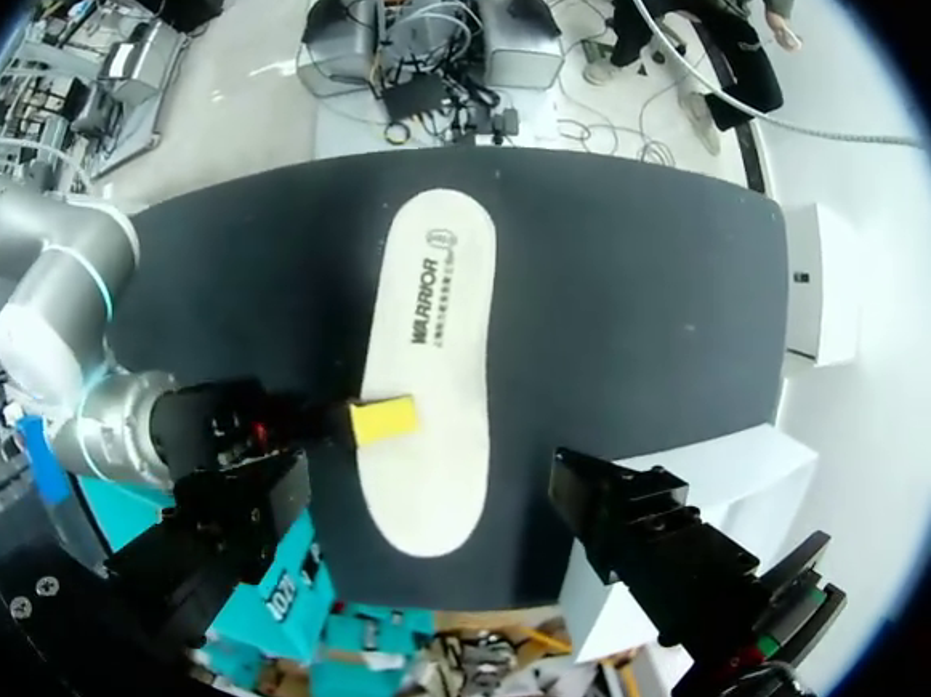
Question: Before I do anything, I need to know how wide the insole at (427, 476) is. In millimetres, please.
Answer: 73

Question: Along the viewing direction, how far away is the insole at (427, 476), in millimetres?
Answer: 204

